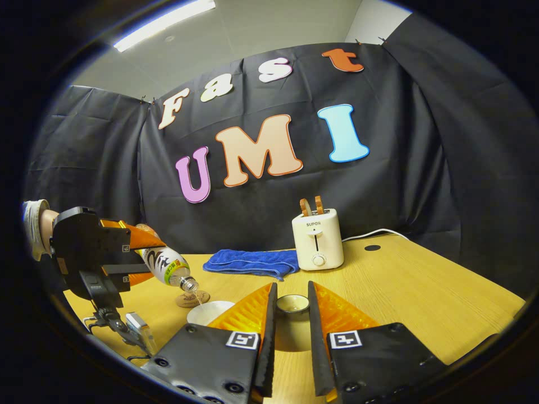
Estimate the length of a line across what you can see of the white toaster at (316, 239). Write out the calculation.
True span ~ 12.5 cm
Edge pixels: (295, 243), (340, 236)
Span in the image = sqrt((340 - 295)**2 + (243 - 236)**2) = 46 px
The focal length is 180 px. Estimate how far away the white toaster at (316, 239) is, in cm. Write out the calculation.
Distance = focal length * true span / span in the image = 180 * 12.5 / 46 = 48.9 cm
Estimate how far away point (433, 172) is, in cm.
56.9
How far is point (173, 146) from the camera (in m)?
0.906
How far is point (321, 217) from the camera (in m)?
0.459
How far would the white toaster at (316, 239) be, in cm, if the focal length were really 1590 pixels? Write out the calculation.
Distance = focal length * true span / span in the image = 1590 * 12.5 / 46 = 432.1 cm
